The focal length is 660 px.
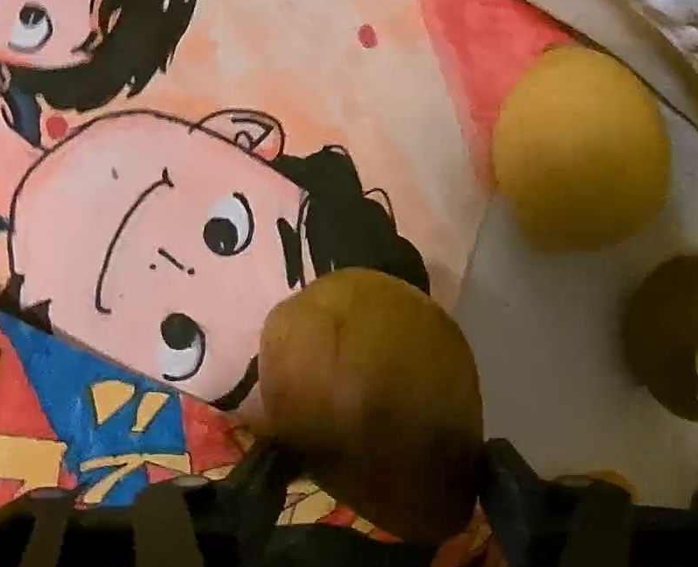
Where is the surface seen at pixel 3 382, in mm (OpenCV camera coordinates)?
(-87, 24, 145)

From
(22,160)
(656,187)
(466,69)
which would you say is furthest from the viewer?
(466,69)

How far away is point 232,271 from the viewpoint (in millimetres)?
174

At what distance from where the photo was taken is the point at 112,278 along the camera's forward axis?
0.525 ft

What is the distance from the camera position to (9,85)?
150 mm

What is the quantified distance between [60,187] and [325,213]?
0.075m

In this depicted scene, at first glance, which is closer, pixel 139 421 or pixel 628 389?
pixel 139 421

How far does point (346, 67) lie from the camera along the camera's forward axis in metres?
0.189

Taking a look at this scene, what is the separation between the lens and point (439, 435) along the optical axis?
135 mm

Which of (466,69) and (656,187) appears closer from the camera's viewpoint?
(656,187)

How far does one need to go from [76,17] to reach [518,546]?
169 millimetres

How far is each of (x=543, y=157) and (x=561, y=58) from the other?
0.103 ft

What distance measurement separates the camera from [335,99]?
0.616 ft

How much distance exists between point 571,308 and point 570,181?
59 millimetres

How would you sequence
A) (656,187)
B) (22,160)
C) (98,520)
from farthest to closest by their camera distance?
(656,187)
(22,160)
(98,520)

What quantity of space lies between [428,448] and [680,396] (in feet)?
0.404

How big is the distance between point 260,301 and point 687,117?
0.542ft

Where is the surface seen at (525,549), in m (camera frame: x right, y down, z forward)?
(0.032, 0.048, 0.108)

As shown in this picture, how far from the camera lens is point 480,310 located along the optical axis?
206mm

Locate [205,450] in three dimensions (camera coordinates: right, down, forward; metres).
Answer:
(-0.039, 0.044, 0.167)

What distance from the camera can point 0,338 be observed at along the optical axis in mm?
144

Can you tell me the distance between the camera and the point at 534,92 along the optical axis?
0.179 metres

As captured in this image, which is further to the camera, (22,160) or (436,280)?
(436,280)
